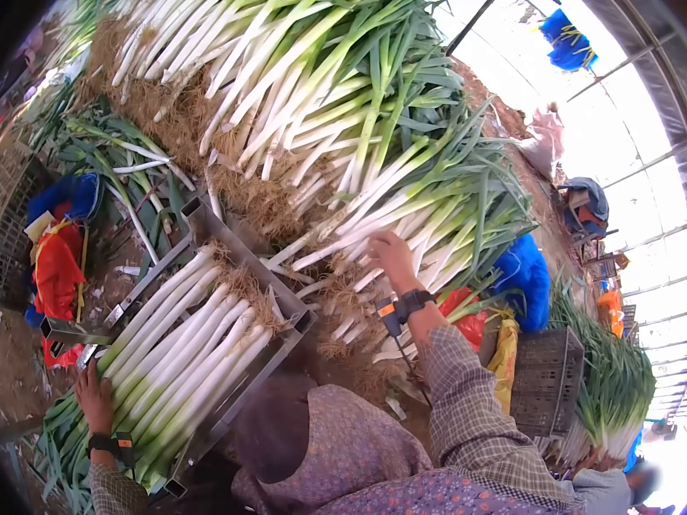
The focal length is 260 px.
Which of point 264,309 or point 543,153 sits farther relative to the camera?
point 543,153

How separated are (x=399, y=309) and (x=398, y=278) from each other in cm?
5.4

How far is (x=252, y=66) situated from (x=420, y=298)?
1.844 feet

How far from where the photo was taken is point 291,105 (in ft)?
1.603

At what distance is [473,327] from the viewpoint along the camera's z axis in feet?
2.907

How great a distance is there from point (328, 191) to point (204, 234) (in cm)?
32.3

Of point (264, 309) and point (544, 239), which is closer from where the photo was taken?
point (264, 309)

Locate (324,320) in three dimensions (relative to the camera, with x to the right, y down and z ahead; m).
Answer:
(-0.052, 0.168, 0.692)

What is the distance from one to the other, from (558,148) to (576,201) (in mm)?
447

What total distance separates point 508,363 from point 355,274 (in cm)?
68.8

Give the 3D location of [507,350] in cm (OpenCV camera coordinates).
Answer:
(62.8, 35.0, 82.4)

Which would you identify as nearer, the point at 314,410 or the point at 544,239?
the point at 314,410

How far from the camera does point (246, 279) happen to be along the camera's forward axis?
0.473 meters

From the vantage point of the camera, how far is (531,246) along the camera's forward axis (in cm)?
103.3

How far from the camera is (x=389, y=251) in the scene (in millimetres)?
493

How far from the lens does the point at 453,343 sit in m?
0.349

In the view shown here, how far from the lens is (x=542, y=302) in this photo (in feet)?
3.142

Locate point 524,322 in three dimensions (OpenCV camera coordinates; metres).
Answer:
(0.822, 0.286, 0.972)

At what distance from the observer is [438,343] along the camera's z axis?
0.357 metres

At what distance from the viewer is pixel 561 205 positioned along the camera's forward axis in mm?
1755

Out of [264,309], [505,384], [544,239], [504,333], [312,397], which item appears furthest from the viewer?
[544,239]

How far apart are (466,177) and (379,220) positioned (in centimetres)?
30.9

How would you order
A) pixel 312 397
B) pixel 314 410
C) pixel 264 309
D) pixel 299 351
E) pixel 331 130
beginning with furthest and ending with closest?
pixel 299 351, pixel 331 130, pixel 264 309, pixel 312 397, pixel 314 410
